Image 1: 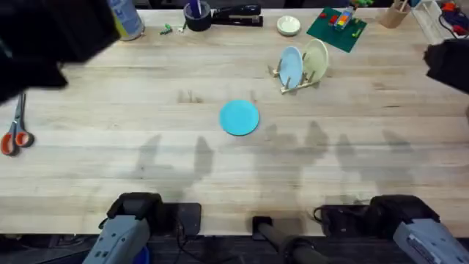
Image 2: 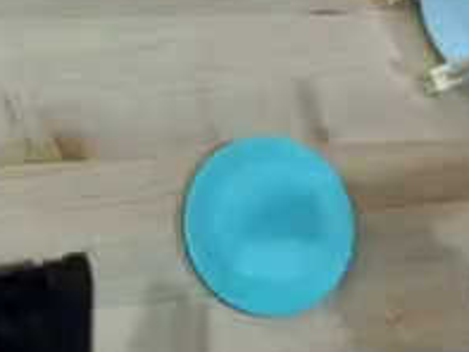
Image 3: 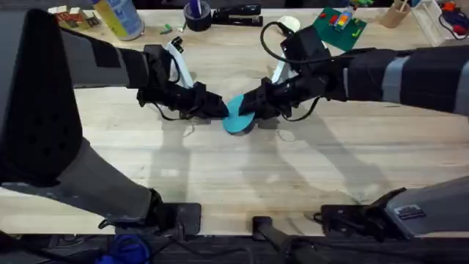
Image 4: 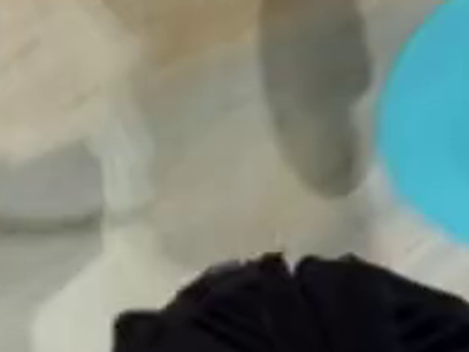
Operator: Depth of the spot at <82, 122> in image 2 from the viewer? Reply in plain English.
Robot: The depth is 12.5 inches.
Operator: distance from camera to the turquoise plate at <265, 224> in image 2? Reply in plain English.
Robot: 13.1 inches or so.
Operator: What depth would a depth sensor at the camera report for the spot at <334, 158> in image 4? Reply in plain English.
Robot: I'd estimate 10.0 inches.
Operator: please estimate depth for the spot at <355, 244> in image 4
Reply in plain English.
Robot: Maybe 11.7 inches.
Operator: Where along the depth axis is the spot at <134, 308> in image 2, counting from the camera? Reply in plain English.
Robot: About 12.2 inches.
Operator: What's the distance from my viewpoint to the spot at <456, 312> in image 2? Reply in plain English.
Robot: About 14.1 inches from the camera.
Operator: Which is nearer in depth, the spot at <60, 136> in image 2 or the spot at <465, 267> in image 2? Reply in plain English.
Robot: Going with the spot at <60, 136> in image 2.
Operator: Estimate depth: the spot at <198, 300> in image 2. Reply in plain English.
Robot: About 12.6 inches.
